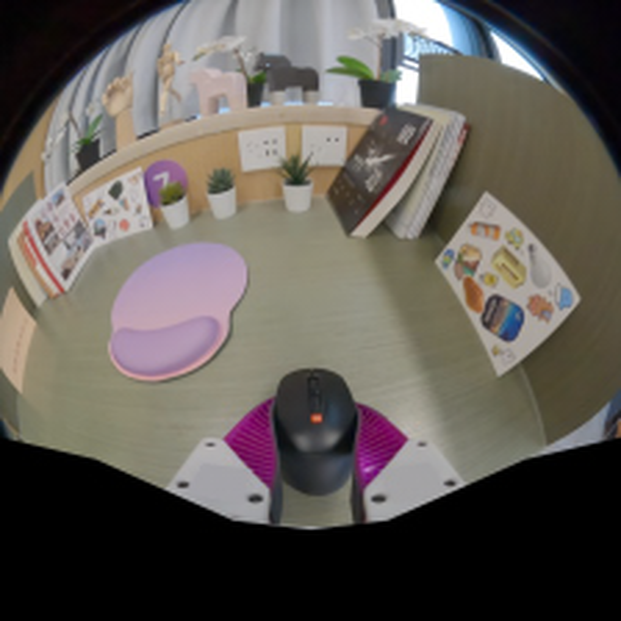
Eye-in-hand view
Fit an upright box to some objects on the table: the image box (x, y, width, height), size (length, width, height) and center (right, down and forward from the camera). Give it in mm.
- purple mouse pad: [108, 244, 139, 139], [234, 221, 24], [-199, -17, 288] mm

